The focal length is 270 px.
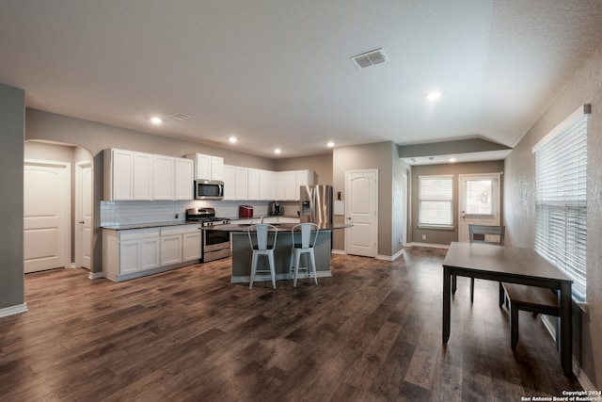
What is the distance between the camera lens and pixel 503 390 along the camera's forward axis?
6.08ft

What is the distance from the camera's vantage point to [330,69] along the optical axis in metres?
2.62

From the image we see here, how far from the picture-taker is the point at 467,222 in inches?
272

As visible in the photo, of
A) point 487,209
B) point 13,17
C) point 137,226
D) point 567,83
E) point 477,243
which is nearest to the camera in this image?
point 13,17

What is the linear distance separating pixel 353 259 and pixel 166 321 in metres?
3.97

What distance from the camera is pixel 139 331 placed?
8.80ft

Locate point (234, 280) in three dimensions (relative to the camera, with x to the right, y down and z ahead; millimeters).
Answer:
(-1047, 1247, 4234)

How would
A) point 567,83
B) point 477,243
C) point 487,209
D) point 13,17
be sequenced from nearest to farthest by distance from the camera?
1. point 13,17
2. point 567,83
3. point 477,243
4. point 487,209

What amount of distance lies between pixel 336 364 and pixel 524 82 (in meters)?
3.03

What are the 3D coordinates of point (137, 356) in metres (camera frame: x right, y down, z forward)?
(-1.37, 1.31, 2.26)

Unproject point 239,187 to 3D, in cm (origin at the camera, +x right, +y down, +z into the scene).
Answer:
(-153, -33, 667)

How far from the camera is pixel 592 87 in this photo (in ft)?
6.06

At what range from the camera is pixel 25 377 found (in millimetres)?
2000

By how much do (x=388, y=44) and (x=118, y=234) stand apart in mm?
4533

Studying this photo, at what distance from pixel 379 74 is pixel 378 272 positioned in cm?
339

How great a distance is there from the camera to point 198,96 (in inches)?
132

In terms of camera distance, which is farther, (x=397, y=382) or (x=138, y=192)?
(x=138, y=192)

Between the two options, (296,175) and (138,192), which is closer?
(138,192)

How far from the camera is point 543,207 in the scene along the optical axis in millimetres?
3127

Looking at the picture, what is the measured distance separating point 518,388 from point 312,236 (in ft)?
9.91

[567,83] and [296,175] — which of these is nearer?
[567,83]

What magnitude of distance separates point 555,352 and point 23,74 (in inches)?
224

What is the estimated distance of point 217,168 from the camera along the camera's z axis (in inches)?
237
